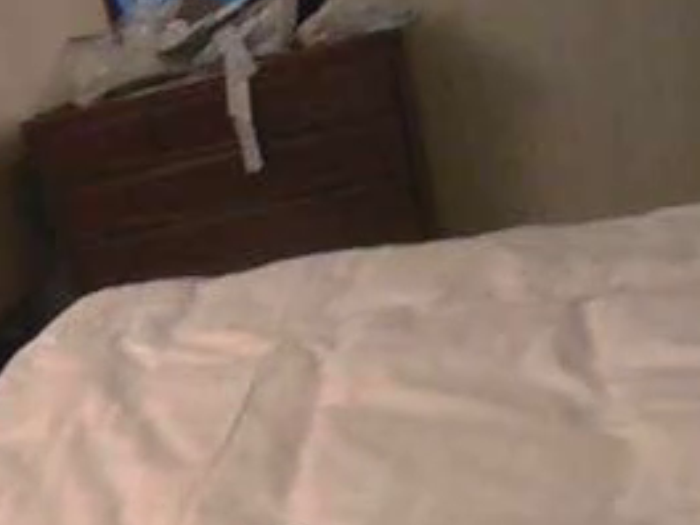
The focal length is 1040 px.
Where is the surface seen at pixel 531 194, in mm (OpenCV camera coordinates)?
(597, -219, 3631)

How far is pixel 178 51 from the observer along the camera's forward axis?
3.152 meters

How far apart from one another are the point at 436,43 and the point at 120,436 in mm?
2637

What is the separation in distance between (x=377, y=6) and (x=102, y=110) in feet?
2.840

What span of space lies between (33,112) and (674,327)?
2618 millimetres

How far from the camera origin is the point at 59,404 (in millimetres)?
1253

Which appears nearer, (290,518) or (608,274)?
(290,518)

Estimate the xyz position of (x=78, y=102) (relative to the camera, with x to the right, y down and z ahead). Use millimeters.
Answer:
(-855, -503, 3237)

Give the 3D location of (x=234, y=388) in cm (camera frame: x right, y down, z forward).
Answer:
(-13.3, 14.5, 117.7)

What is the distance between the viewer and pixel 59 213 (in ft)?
10.581

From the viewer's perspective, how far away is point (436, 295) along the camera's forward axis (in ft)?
4.586

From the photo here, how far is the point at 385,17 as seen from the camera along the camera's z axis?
3.044m

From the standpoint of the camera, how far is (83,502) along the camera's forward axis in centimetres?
95.0

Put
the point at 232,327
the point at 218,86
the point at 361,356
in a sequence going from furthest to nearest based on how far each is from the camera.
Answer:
the point at 218,86, the point at 232,327, the point at 361,356

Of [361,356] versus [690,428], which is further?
[361,356]

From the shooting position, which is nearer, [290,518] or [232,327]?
[290,518]

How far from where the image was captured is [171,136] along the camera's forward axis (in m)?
3.138

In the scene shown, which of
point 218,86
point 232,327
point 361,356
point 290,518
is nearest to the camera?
point 290,518

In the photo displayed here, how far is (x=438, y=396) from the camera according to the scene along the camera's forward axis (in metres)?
1.051

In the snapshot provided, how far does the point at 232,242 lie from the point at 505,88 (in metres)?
1.057

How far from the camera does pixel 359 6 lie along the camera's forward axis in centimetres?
307.4

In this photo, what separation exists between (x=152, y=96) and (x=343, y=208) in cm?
66.0

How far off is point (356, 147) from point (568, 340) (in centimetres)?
201.4
